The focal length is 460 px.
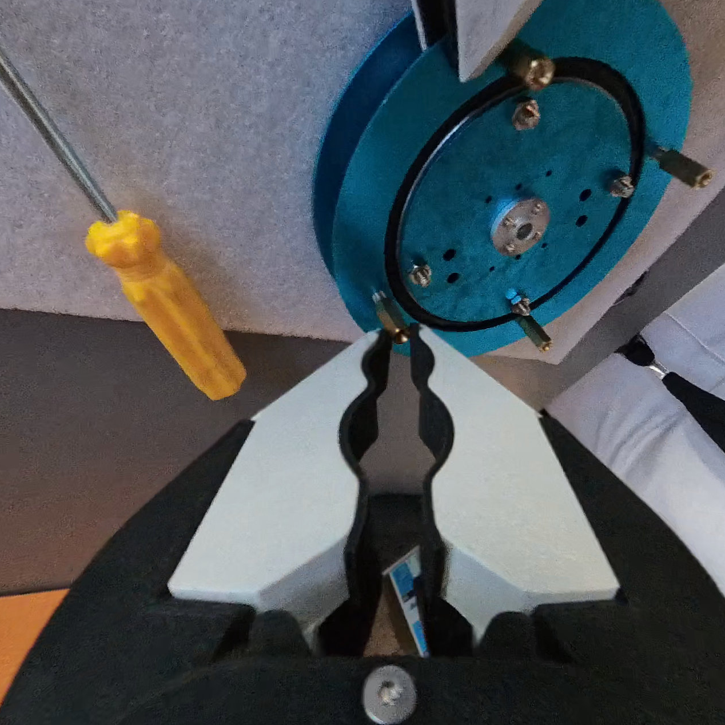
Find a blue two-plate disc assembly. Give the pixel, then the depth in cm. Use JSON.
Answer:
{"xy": [502, 205], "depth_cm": 13.6}

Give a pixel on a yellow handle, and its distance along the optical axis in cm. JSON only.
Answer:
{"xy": [163, 300], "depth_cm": 13.6}

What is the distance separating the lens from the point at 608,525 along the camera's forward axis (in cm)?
6.9

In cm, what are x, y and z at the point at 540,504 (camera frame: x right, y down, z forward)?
(3.0, 2.4, 7.4)

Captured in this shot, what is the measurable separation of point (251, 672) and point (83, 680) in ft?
0.071

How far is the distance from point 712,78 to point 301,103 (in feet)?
0.480

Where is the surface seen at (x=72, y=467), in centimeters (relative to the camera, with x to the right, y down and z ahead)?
(-12.0, 4.5, 20.5)

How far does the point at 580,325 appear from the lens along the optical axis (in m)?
0.242

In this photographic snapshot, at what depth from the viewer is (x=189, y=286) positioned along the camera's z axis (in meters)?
0.141

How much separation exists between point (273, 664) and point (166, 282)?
10.7cm

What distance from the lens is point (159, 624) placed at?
63mm

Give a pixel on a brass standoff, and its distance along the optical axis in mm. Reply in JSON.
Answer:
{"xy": [391, 321], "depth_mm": 139}

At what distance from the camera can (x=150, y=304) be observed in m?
0.136

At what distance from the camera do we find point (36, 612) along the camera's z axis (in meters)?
0.260

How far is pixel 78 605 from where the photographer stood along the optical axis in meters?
0.066

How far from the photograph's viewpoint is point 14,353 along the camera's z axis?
0.513 feet
